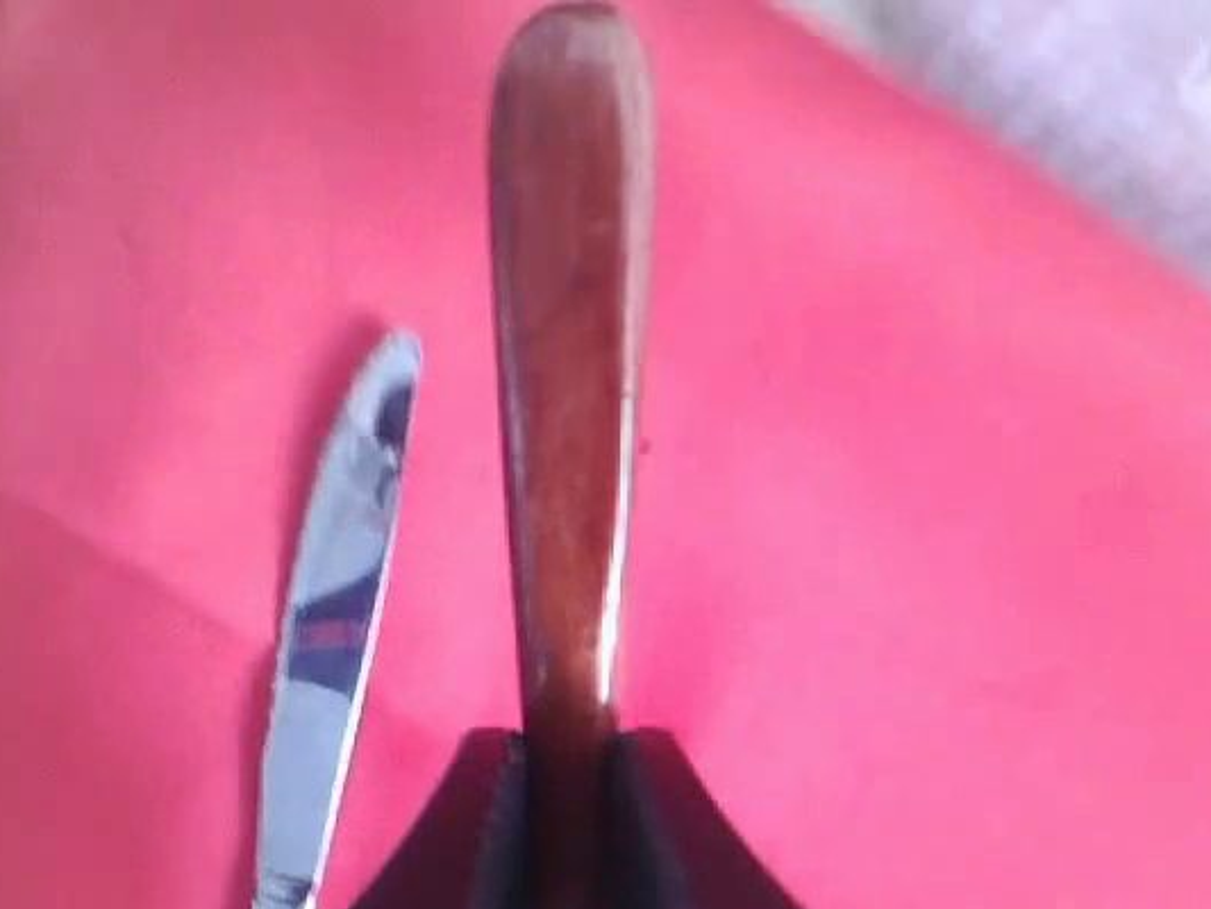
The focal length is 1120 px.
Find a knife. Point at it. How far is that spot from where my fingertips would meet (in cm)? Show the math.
Where the fingertips would meet: pixel (576, 815), depth ≈ 12.0 cm
Knife: pixel (346, 546), depth ≈ 20.4 cm
Ahead = object depth - fingertip depth = 20.4 - 12.0 = 8.4 cm
Right of the fingertips ≈ -4.1 cm
Down from the fingertips ≈ -2.5 cm
Straight-line distance = sqrt(ahead^2 + right^2 + down^2) = sqrt(8.4^2 + (-4.1)^2 + (-2.5)^2) = 9.7 cm
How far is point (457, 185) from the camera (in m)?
0.20
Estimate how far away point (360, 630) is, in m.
0.20
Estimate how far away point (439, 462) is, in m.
0.20
